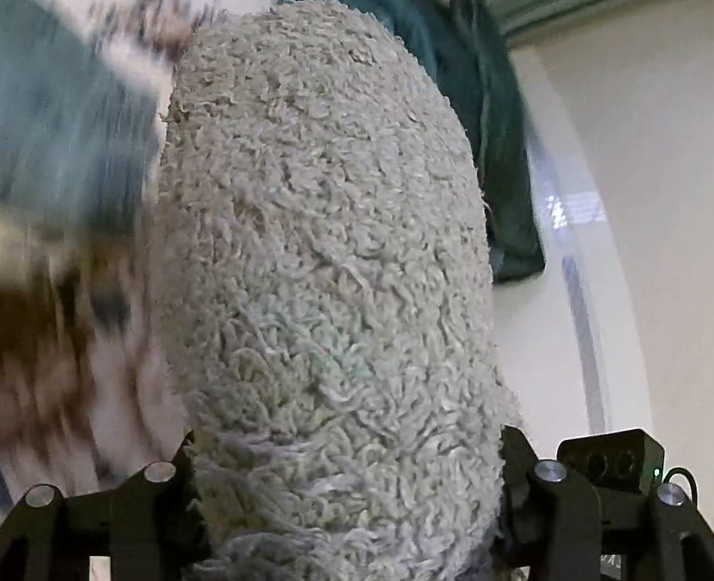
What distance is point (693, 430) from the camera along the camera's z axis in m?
0.75

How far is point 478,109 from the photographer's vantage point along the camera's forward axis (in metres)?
0.74

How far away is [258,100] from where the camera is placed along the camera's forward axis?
8.7 cm

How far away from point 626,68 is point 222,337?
1.64 m

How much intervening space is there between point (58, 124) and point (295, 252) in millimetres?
333

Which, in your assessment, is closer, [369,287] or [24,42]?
[369,287]

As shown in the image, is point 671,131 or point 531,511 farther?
point 671,131

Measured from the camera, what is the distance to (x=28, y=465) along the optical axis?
0.828ft

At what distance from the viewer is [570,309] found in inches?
39.11

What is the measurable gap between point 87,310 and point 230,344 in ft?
1.15

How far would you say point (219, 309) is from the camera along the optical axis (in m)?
0.07

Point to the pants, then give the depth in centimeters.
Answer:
(505,163), 77.5 centimeters

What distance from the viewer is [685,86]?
0.99 meters

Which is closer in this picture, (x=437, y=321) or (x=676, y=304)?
(x=437, y=321)

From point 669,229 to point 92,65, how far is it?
1.26 meters

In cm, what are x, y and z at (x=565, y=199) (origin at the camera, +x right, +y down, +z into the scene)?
(59.5, -25.3, 110.0)

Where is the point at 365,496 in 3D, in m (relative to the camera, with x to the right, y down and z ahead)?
(0.002, 0.035, 0.068)

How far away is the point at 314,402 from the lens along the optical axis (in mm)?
72
